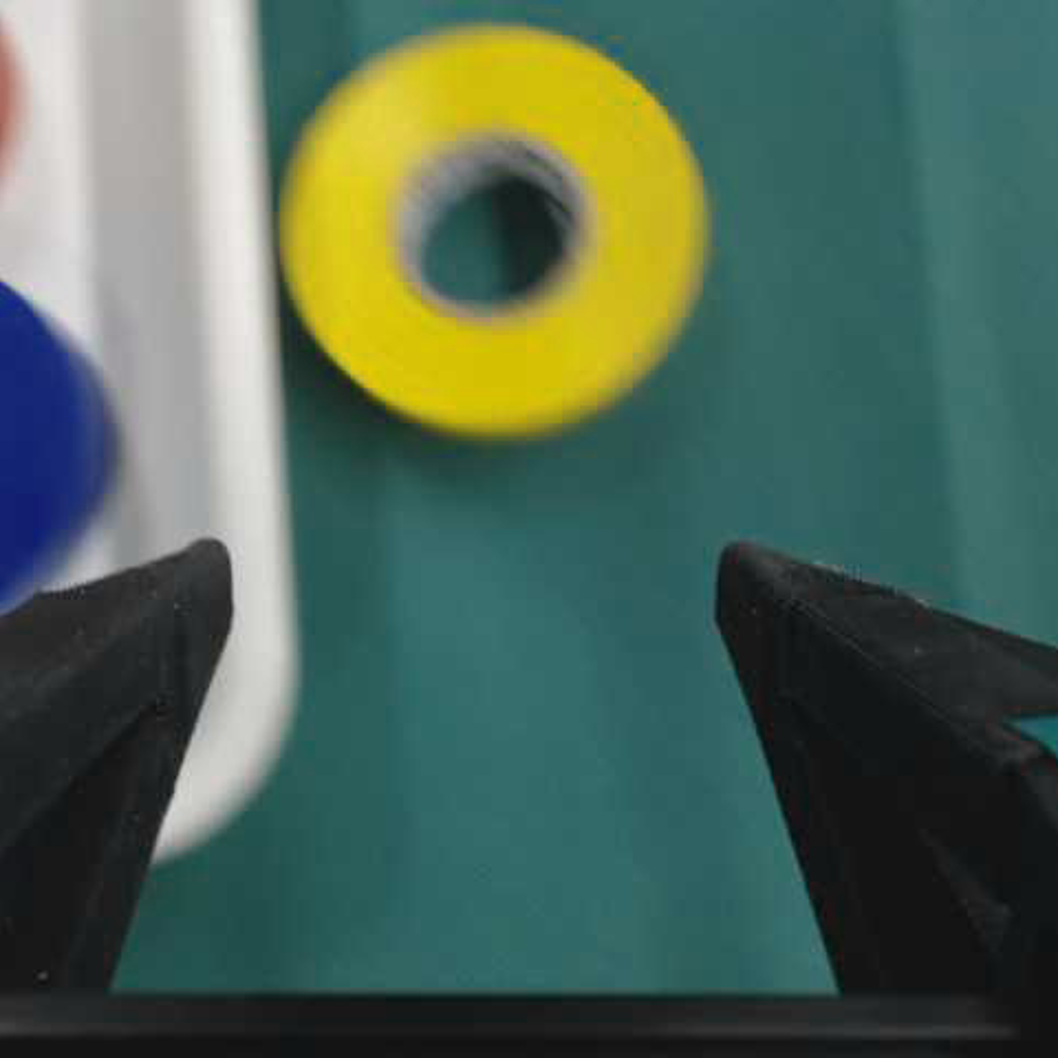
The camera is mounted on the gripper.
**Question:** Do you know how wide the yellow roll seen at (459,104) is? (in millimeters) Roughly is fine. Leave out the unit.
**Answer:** 75

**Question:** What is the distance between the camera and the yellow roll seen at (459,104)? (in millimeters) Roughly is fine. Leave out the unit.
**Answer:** 253

